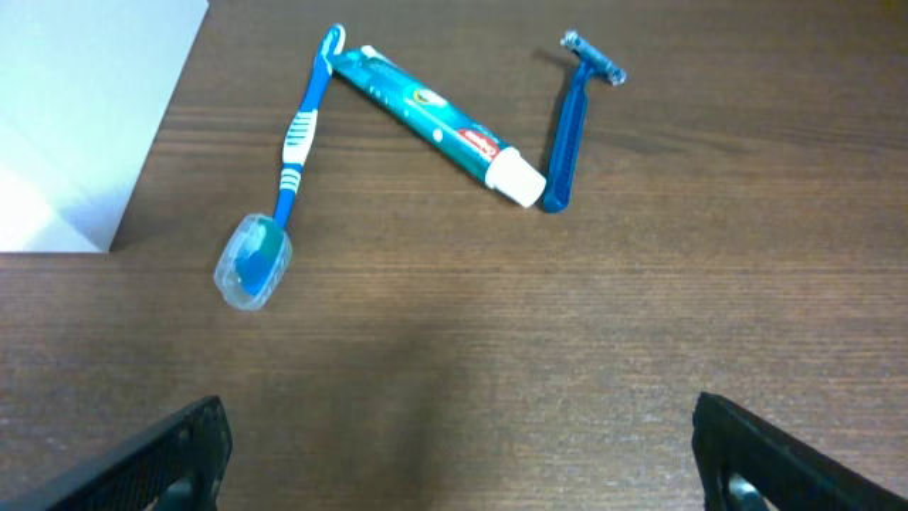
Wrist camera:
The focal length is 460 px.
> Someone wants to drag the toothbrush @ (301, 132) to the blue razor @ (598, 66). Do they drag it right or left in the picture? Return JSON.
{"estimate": "right"}
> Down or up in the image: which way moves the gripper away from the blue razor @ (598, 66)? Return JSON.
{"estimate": "down"}
